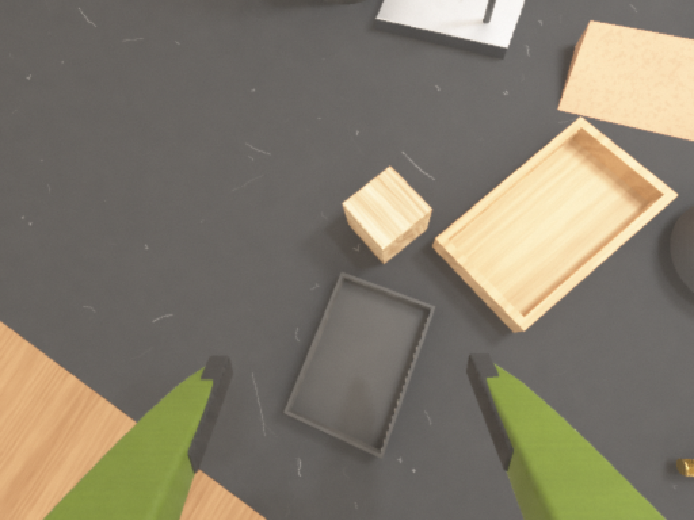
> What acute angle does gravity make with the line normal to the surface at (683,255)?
About 90°
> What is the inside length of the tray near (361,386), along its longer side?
About 8.5 centimetres
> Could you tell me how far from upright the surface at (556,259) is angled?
About 90°
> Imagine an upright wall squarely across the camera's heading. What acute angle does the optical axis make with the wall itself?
About 16°
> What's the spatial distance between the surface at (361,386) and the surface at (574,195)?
About 17.5 centimetres
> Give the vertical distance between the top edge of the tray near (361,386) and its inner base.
About 0.9 centimetres
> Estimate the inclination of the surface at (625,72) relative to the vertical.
About 70°
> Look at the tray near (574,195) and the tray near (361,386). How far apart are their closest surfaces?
About 2.6 centimetres
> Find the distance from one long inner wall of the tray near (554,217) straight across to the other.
About 6.0 centimetres
